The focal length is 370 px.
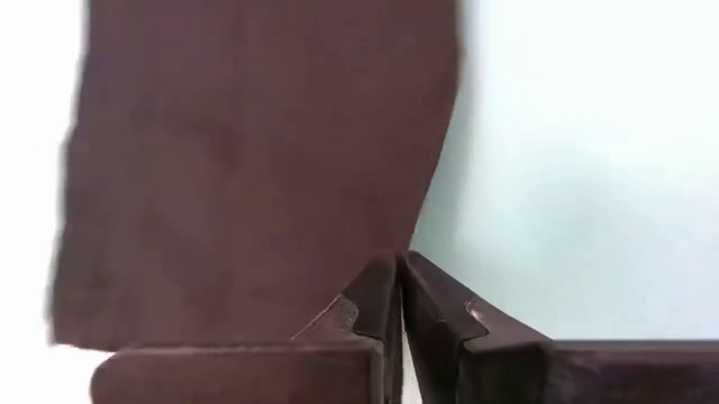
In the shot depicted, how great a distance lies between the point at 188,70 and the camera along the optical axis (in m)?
0.207

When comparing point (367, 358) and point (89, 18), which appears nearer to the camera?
point (367, 358)

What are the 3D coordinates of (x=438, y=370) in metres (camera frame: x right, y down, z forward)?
(0.015, 0.032, 0.069)

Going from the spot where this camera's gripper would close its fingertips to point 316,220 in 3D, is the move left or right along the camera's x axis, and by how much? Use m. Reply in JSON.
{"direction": "left", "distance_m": 0.032}

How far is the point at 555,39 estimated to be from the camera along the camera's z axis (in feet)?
0.522

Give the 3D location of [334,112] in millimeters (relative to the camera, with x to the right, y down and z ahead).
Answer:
(-14, -45, 178)

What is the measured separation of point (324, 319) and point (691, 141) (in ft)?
0.534

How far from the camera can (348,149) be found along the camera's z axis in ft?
0.572

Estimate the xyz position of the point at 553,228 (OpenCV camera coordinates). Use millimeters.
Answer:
(79, 10, 151)

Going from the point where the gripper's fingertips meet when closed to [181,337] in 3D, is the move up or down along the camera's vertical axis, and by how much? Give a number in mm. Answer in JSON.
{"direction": "down", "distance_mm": 51}

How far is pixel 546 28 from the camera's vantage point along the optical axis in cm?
16.1

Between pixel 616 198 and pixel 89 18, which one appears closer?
pixel 616 198

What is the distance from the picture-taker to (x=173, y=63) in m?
0.211

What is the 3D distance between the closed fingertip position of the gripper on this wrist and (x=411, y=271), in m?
0.020

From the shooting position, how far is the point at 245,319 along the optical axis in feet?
0.591

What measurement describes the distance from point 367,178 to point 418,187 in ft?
0.079

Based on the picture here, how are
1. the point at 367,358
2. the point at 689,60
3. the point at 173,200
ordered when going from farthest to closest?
the point at 173,200 > the point at 689,60 > the point at 367,358

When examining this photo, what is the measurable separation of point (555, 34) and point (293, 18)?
0.128 metres

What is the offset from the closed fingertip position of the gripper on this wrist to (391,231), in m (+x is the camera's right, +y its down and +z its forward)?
(0.003, -0.007, 0.054)

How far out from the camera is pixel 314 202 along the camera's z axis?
176mm

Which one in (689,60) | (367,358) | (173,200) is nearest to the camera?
(367,358)

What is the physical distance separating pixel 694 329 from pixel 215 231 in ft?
0.695

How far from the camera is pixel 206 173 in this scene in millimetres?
197

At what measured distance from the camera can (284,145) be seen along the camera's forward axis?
0.605 feet

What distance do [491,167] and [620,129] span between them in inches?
2.09

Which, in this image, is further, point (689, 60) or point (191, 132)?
point (191, 132)

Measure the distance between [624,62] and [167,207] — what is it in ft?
0.761
